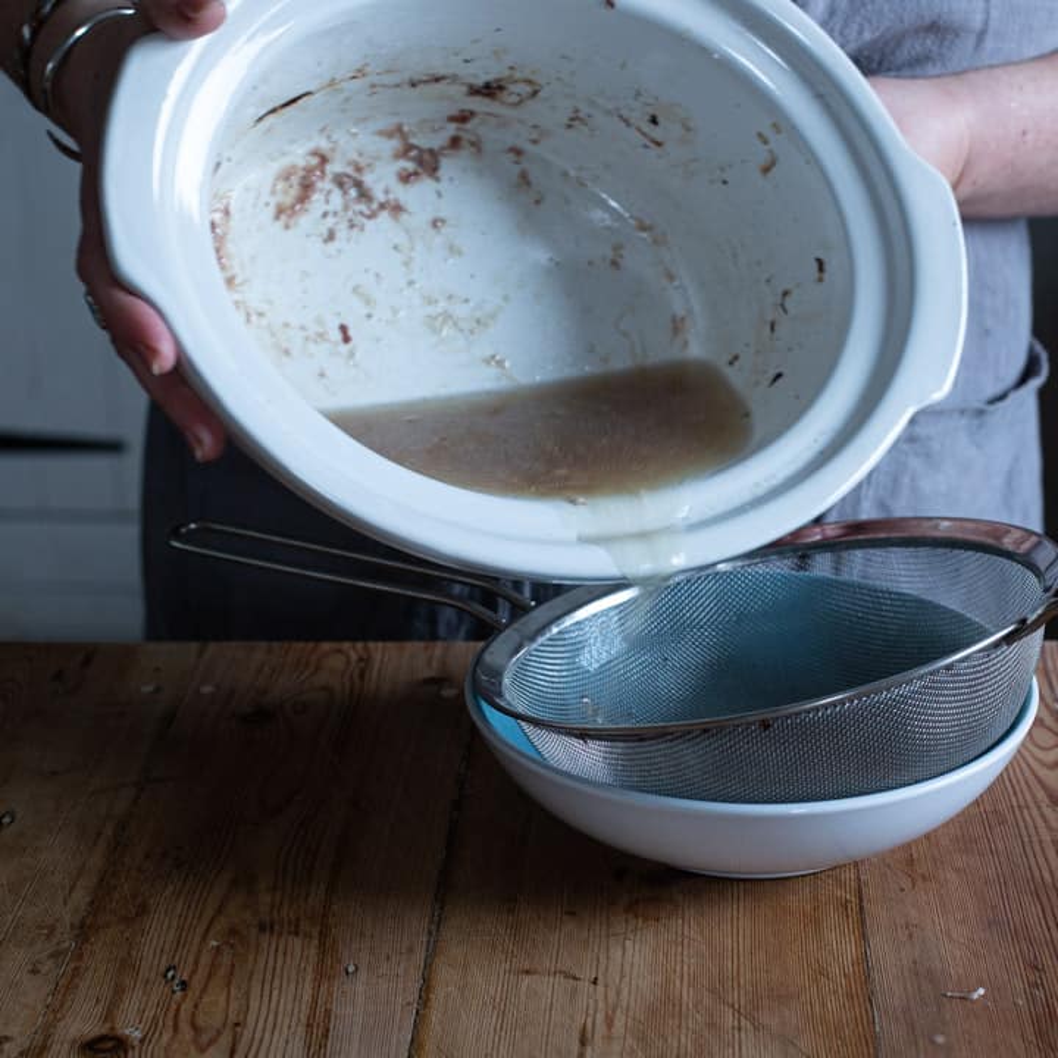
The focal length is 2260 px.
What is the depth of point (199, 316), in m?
0.609
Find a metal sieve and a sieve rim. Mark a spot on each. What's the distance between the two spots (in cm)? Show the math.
Metal sieve: at (760, 659), depth: about 80.1 cm
Sieve rim: at (789, 545), depth: about 80.8 cm
Offset across the image: about 4.2 cm
Depth offset = 80.8 - 80.1 = 0.7 cm
Straight-line distance = sqrt(offset across the image^2 + depth offset^2) = sqrt(4.2^2 + 0.7^2) = 4.3 cm
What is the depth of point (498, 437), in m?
0.700
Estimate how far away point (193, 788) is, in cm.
74.7
